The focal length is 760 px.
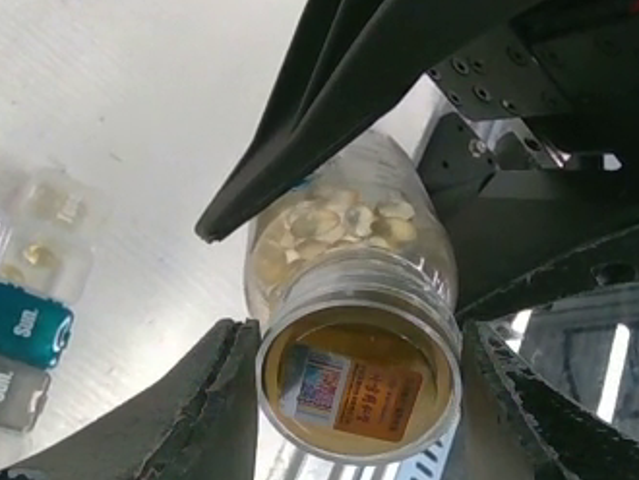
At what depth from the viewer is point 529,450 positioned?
0.269 ft

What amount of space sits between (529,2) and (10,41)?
0.305 metres

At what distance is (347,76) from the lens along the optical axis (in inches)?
6.36

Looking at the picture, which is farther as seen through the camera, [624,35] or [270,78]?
[270,78]

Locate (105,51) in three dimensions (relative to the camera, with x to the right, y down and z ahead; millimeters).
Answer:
(-111, -99, 404)

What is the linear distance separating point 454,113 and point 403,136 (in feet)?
0.182

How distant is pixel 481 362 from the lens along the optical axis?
119mm

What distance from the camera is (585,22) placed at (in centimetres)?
15.7

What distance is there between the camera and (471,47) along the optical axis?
19.1 centimetres

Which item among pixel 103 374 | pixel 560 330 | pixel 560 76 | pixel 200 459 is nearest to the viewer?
pixel 200 459

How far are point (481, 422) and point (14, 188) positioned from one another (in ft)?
1.042

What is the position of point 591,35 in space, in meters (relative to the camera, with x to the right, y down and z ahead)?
(0.057, -0.043, 0.156)

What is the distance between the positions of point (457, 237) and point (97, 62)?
0.257 meters

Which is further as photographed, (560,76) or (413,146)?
(413,146)

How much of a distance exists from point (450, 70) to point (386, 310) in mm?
97

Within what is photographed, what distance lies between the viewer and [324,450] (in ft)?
0.466

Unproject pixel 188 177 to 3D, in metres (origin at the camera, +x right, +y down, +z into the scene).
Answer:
(-0.071, -0.035, 0.422)

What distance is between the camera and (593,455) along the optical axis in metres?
0.079

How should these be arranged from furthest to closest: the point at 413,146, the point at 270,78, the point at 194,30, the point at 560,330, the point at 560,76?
1. the point at 560,330
2. the point at 413,146
3. the point at 270,78
4. the point at 194,30
5. the point at 560,76

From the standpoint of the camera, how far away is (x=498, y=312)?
0.190 m

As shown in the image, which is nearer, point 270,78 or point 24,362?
point 24,362

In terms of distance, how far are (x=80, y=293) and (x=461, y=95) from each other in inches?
9.08

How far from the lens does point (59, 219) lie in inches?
14.57
